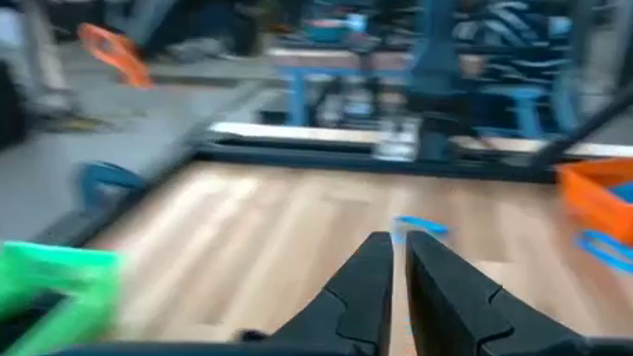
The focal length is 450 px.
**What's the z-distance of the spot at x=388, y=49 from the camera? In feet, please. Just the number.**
5.5

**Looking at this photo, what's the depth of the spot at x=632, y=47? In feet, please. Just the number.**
10.2

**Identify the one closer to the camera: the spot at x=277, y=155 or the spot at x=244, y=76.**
spot at x=277, y=155

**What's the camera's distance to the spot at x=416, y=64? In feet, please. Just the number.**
1.9

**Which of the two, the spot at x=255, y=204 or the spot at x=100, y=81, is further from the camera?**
spot at x=100, y=81

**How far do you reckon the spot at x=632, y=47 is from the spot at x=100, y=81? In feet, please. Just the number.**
16.3

